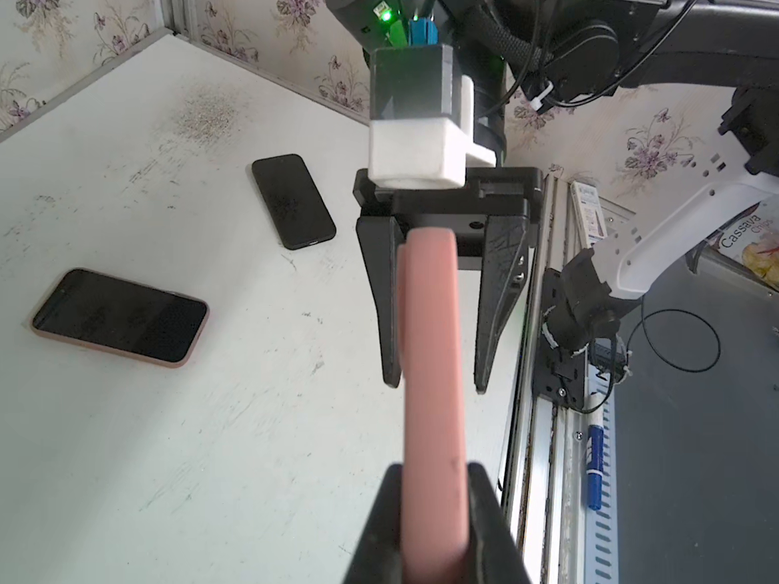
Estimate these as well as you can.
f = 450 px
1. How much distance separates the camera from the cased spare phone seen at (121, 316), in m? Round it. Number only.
0.47
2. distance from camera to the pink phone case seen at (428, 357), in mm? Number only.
84
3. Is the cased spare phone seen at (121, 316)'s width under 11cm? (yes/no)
yes
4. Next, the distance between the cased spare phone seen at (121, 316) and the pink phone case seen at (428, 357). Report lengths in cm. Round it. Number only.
52
